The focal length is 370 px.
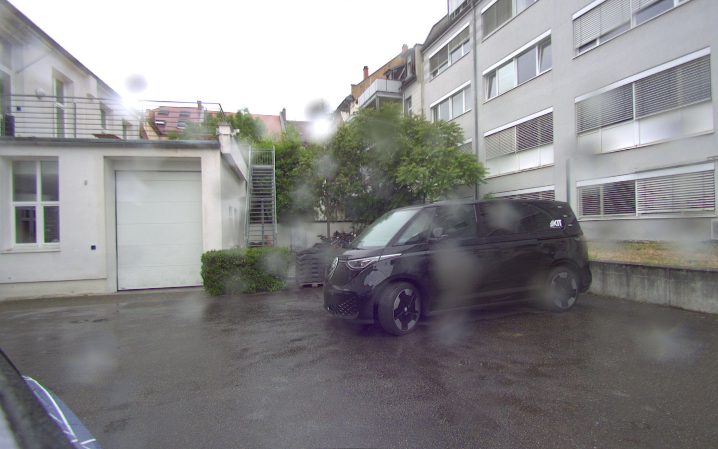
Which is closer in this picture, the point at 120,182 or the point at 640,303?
the point at 640,303

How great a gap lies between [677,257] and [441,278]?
509 centimetres

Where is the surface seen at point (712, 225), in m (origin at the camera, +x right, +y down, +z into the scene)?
(9.70, 0.07, 10.06)

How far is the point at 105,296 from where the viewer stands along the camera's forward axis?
9807mm

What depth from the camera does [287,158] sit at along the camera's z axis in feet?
76.0

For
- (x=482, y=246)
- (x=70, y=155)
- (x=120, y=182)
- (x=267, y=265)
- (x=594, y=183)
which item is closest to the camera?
(x=482, y=246)

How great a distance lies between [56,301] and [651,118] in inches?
695

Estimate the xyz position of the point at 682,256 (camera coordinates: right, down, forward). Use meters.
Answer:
(6.37, 0.62, 7.22)

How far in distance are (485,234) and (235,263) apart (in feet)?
18.5

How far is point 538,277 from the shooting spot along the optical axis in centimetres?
588

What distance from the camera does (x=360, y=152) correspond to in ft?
59.8

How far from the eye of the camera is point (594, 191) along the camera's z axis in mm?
13365

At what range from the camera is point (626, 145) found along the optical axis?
12306 mm

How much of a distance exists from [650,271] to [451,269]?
12.6ft

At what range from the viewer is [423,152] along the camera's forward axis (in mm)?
16999

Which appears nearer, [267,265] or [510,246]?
[510,246]

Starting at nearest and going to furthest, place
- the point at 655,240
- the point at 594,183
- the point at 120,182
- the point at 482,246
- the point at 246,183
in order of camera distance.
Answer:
the point at 482,246, the point at 120,182, the point at 655,240, the point at 594,183, the point at 246,183

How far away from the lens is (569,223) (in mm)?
6451

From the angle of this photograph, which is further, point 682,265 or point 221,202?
point 221,202

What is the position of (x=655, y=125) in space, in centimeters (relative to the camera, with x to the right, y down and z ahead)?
(930, -292, 1149)

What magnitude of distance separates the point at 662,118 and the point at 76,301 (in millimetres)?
16997

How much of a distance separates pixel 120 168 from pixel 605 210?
17.8m

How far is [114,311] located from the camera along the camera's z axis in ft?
34.1
